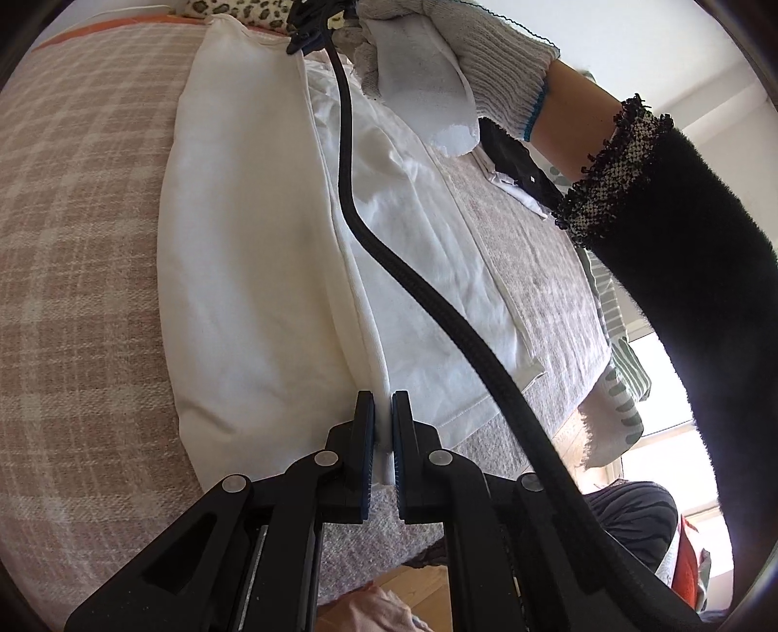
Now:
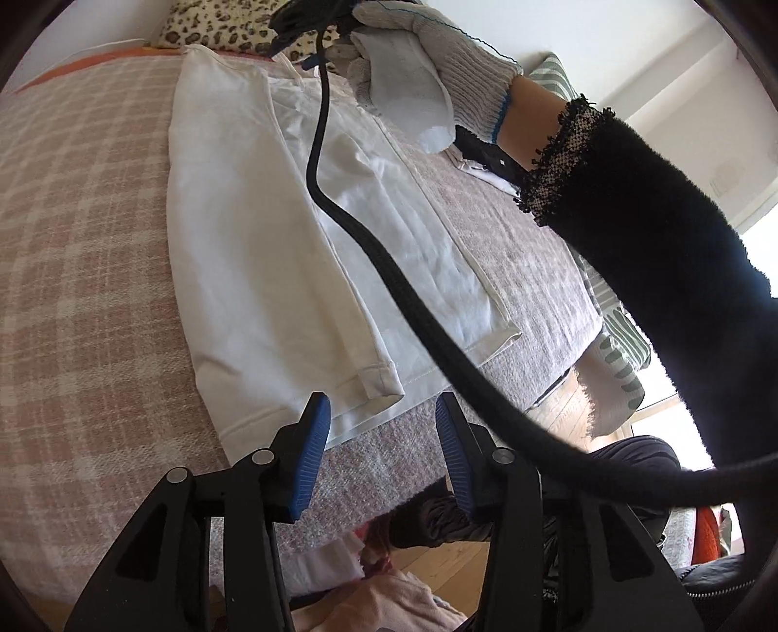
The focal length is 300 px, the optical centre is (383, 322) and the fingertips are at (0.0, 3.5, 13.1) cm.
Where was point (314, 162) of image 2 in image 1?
[347, 155]
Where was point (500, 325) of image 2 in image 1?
[525, 361]
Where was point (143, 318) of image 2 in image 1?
[118, 335]
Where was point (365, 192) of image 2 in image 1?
[398, 197]
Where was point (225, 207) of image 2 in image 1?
[230, 199]
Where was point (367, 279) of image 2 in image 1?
[394, 304]
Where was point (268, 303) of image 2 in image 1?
[272, 328]
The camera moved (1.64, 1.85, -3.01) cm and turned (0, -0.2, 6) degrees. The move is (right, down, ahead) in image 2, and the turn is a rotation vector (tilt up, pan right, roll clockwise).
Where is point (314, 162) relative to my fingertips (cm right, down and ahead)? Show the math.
Same point in image 1: (347, 155)
Lens distortion: too large to triangulate
Estimated depth ≈ 21.8 cm
Right of the camera ≈ -5.7 cm
Down from the camera ≈ -13.2 cm
Offset = (right, down, depth) − fingertips = (-5.7, -13.2, 21.8) − (0.0, 3.5, 13.1) = (-5.7, -16.7, 8.7) cm
Between the fingers? no
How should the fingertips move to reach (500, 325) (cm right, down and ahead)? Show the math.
Same point in image 1: (525, 361)
Lens distortion: too large to triangulate
Estimated depth ≈ 27.0 cm
Right of the camera ≈ 11.1 cm
Down from the camera ≈ 0.3 cm
Offset = (right, down, depth) − fingertips = (11.1, 0.3, 27.0) − (0.0, 3.5, 13.1) = (11.1, -3.2, 13.9) cm
Between the fingers? no
